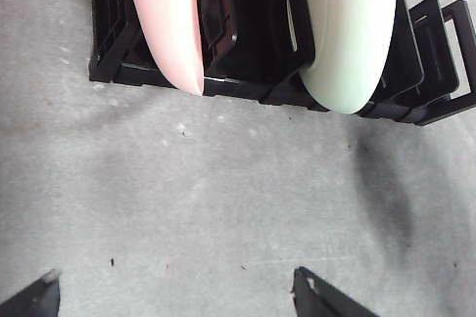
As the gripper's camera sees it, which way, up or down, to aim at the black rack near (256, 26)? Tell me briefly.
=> Up, in its own frame.
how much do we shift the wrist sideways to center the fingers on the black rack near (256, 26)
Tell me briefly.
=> I'd say 71 mm right.
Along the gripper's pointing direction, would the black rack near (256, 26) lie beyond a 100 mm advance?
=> yes
